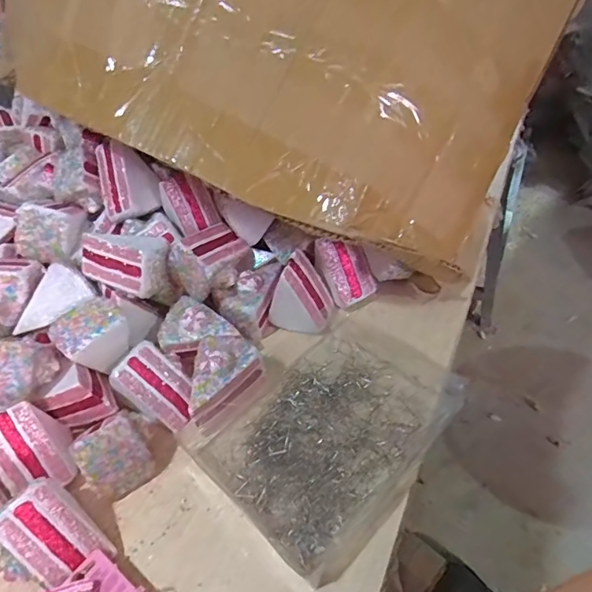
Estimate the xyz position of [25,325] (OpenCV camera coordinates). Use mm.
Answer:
(-292, 32, 509)

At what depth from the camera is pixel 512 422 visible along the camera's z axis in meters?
1.45

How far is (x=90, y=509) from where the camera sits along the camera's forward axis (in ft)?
1.42

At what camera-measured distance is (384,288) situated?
1.939 ft

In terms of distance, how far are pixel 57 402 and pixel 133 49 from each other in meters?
0.36

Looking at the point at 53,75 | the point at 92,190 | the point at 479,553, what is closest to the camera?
the point at 53,75

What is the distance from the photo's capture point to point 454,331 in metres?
0.52

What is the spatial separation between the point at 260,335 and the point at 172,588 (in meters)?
0.27

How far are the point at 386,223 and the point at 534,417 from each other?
1307 mm

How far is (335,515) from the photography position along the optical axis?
389 mm

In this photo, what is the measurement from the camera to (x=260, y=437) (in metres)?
0.45

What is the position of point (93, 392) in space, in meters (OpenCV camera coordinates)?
(-0.193, 0.092, 0.449)

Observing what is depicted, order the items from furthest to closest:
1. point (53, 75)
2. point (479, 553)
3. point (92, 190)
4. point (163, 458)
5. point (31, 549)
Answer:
1. point (479, 553)
2. point (92, 190)
3. point (53, 75)
4. point (163, 458)
5. point (31, 549)

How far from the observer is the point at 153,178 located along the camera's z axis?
0.56 m

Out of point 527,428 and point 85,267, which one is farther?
point 527,428

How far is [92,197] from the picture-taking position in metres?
0.59

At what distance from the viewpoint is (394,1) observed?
0.45 metres

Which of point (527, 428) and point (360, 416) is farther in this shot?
point (527, 428)

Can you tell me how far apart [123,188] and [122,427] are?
27.6 centimetres

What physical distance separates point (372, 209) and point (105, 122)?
0.28 metres

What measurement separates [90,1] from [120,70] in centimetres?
9.2

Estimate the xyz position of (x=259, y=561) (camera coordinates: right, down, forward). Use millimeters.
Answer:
(-29, 213, 375)

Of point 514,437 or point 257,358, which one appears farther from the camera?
point 514,437
